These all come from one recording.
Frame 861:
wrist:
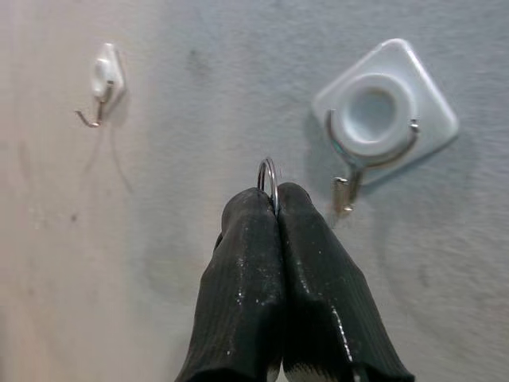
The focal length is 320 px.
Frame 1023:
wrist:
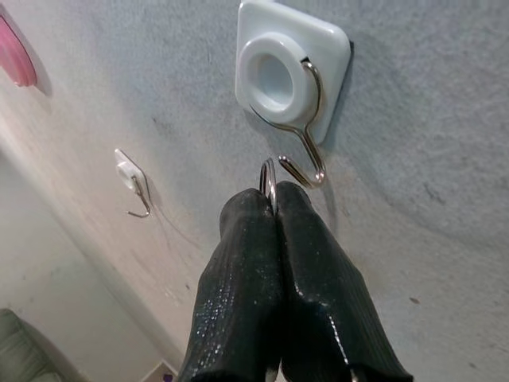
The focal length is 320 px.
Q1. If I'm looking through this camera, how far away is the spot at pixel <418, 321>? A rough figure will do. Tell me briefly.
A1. That's 6 inches.

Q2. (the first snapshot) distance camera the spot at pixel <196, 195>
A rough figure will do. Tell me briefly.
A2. Around 8 inches.

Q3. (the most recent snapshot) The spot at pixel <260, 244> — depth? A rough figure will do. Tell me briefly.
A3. I'd say 3 inches.

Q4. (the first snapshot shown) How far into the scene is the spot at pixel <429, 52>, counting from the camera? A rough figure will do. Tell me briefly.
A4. Depth: 4 inches.

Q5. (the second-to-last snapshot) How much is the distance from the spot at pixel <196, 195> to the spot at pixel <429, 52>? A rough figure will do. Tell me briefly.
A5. Best guess: 6 inches.

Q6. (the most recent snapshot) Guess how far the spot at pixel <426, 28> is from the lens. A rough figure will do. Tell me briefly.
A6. I'd say 3 inches.

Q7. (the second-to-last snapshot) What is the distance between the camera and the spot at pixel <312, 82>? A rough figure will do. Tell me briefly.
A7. 6 inches, roughly.

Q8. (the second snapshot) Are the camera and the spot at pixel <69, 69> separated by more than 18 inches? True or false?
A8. False.

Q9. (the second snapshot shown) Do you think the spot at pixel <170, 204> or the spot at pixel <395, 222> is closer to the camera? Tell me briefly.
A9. Should be the spot at pixel <395, 222>.

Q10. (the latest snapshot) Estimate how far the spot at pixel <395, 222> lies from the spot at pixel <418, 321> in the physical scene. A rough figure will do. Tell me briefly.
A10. My estimate is 2 inches.

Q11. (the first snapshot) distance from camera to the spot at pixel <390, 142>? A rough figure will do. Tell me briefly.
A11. Approximately 5 inches.

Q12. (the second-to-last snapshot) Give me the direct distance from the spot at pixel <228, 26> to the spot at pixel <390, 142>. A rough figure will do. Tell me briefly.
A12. Looks like 4 inches.

